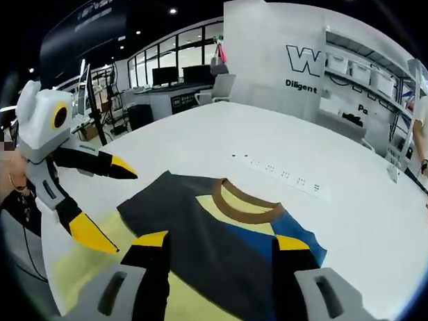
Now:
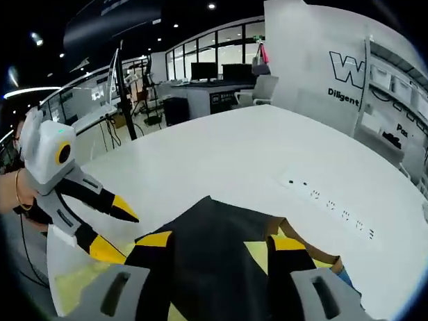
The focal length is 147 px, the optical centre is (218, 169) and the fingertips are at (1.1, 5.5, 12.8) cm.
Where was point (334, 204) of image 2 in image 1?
[289, 174]
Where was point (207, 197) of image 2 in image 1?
[167, 172]
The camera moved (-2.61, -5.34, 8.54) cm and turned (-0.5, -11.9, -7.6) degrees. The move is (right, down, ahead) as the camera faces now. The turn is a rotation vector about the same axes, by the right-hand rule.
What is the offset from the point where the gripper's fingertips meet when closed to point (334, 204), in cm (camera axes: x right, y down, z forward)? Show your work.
Same point in image 1: (289, 174)
Lens distortion: too large to triangulate
Depth ≈ 22.3 cm
Right of the camera ≈ 23.7 cm
Down from the camera ≈ 7.2 cm
From the fingertips = (right, down, depth) − fingertips = (23.7, 7.2, 22.3) − (1.1, 5.5, 12.8) = (22.6, 1.7, 9.5) cm
Is that point where the fingertips would close? no
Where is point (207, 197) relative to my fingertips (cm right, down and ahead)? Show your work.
Same point in image 1: (167, 172)
Lens distortion: small
With the camera's turn undone = (167, 172) rotated by (0.5, 11.9, 7.6) degrees = (199, 166)
Disparity in y = 166 − 197 = -31 px
Pixels from centre = 166 − 169 = -3 px
Depth = (focal length × move down − pixels from centre × move ahead) ÷ disparity = (147 × (-5.34) − (-3) × 8.54) ÷ (-31) = (-784.98 − (-25.62)) ÷ (-31) = -759.36 ÷ (-31) = 24.5 cm
Right of the camera ≈ -1.8 cm
Down from the camera ≈ 4.9 cm
From the fingertips = (right, down, depth) − fingertips = (-1.8, 4.9, 24.5) − (1.1, 5.5, 12.8) = (-2.9, -0.6, 11.7) cm
Is that point where the fingertips would close? no
